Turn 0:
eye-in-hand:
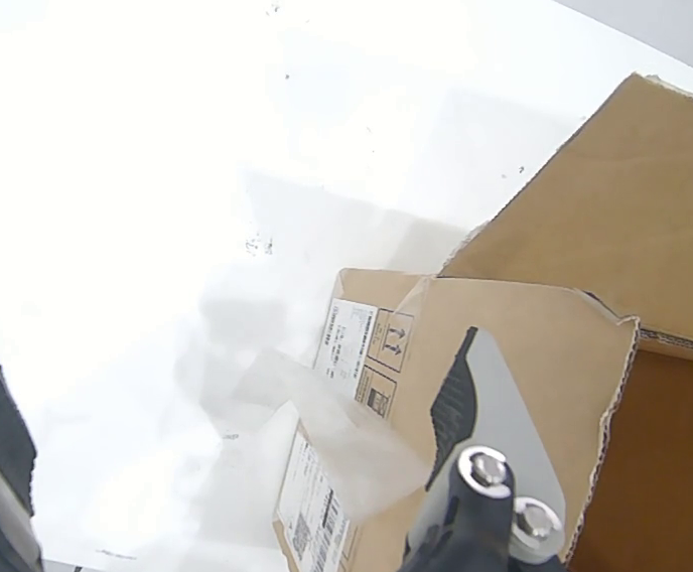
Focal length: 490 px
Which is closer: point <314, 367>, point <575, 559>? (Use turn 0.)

point <314, 367>

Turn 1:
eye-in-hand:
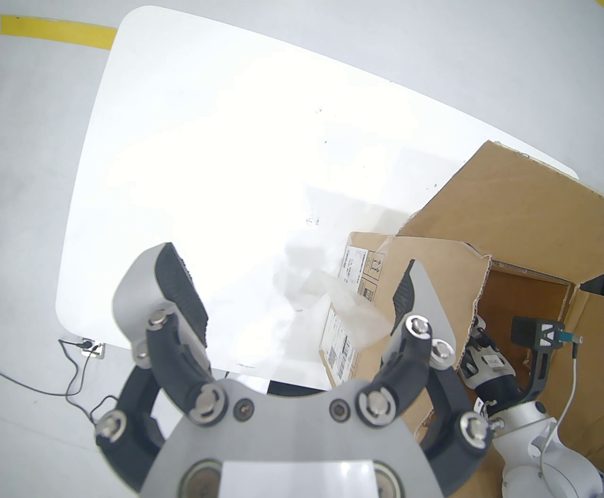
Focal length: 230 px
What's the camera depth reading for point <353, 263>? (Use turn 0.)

16.9 inches

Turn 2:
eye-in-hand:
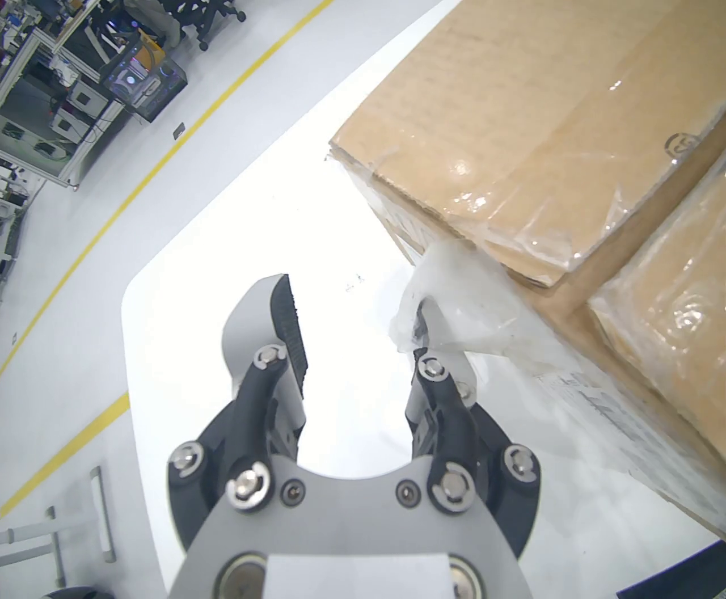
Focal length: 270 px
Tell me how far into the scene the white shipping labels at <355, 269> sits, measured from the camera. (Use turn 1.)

13.7 inches

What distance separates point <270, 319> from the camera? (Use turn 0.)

16.1 inches

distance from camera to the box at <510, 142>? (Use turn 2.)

3.5 inches

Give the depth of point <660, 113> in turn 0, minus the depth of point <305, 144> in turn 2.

-6.9 inches

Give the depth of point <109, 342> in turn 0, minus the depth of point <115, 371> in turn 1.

-24.7 inches

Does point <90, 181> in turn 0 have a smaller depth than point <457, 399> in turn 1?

nope

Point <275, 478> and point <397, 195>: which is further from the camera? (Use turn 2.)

point <397, 195>

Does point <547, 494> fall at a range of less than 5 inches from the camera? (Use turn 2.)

nope

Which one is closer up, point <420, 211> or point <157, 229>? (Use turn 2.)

point <420, 211>

